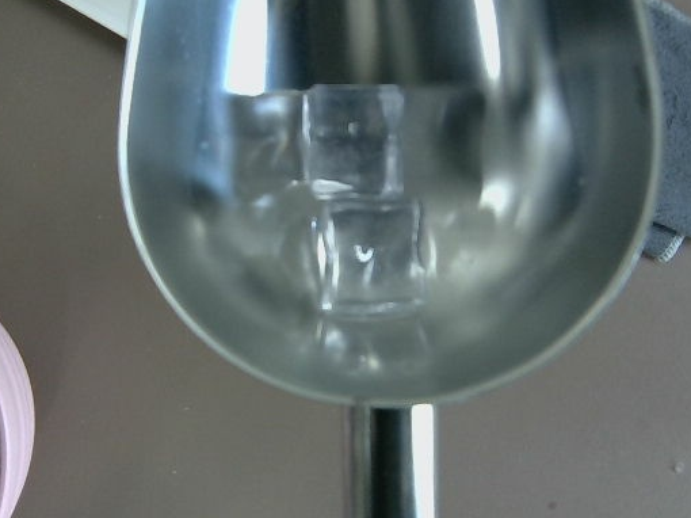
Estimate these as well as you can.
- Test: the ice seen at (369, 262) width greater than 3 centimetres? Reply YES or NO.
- NO.
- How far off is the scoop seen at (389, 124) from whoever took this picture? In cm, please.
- 11.1 centimetres.
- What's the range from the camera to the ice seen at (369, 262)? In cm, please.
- 10.4 centimetres.
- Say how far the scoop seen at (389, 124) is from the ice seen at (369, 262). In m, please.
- 0.026 metres.
